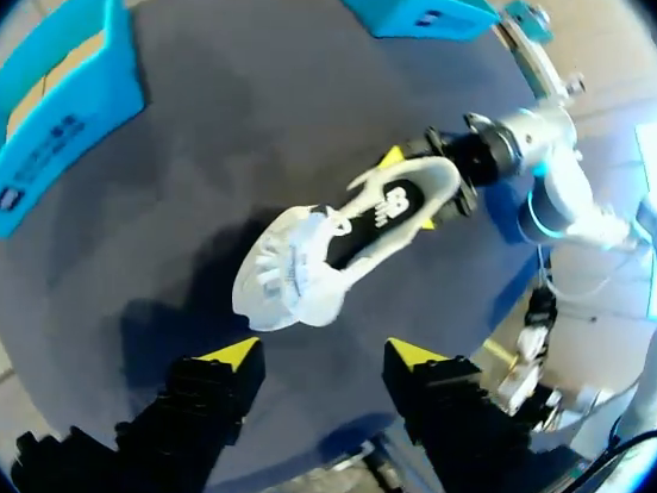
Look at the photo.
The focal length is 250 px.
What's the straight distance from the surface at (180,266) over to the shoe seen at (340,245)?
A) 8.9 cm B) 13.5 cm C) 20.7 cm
C
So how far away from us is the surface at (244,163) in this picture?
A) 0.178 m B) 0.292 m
B
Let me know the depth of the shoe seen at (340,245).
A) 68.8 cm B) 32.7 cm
B
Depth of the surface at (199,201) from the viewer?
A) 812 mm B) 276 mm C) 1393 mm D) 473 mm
B
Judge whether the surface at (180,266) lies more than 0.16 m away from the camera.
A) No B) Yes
B
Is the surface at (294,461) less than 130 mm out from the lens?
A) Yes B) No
B
